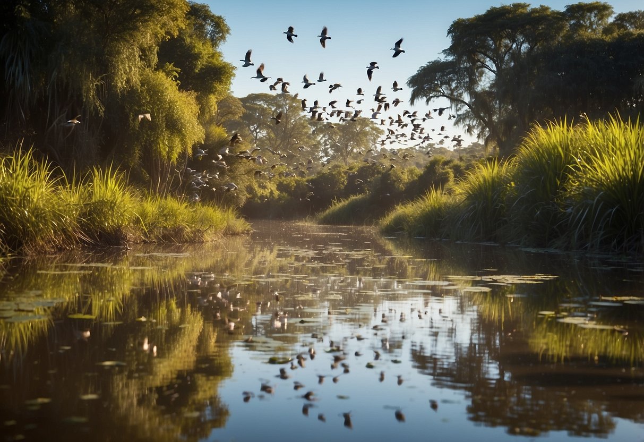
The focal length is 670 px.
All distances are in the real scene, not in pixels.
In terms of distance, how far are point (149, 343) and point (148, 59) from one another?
15683 millimetres

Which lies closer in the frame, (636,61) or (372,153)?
(636,61)

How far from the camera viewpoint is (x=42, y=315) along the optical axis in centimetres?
416

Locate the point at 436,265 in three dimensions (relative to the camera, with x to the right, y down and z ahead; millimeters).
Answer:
(1493, 580, 8750)

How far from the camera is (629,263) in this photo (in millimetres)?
8016

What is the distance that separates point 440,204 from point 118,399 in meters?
15.9

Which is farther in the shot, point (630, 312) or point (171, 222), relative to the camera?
point (171, 222)

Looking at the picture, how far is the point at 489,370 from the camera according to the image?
117 inches

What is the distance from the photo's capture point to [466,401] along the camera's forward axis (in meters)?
2.51

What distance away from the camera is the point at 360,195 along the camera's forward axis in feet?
110

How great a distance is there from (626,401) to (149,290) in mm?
4073

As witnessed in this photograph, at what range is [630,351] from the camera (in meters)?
3.36

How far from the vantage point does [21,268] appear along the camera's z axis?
7.23 m

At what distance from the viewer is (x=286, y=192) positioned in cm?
4178

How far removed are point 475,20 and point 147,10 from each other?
21.0 m

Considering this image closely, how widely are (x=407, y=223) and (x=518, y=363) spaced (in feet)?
55.0

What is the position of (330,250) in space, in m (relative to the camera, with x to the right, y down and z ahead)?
(0.15, 0.51, 11.66)

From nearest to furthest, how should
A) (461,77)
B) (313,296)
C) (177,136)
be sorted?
(313,296)
(177,136)
(461,77)

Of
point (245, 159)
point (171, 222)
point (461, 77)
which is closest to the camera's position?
point (171, 222)

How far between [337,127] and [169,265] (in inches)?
2401

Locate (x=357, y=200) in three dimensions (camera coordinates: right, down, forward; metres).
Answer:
(1.68, -0.98, 32.09)

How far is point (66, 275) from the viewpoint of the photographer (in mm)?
6582

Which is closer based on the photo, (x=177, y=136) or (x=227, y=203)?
(x=177, y=136)
